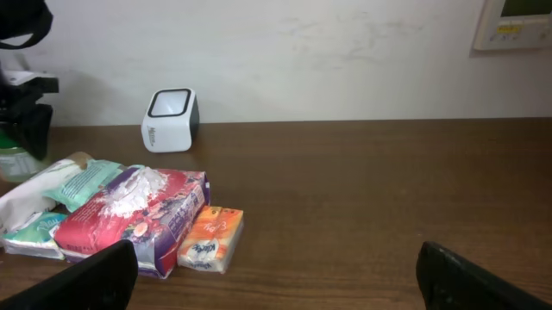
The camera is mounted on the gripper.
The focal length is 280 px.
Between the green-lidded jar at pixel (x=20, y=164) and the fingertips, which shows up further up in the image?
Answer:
The green-lidded jar at pixel (x=20, y=164) is further up in the image.
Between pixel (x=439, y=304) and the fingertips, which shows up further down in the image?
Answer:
Pixel (x=439, y=304) is further down in the image.
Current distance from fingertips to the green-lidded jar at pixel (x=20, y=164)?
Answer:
The fingertips are 436 millimetres from the green-lidded jar at pixel (x=20, y=164).
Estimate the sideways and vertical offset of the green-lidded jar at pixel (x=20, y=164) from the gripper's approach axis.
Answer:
The alignment correction needed for the green-lidded jar at pixel (x=20, y=164) in the tool frame is 340 millimetres left and 96 millimetres down.
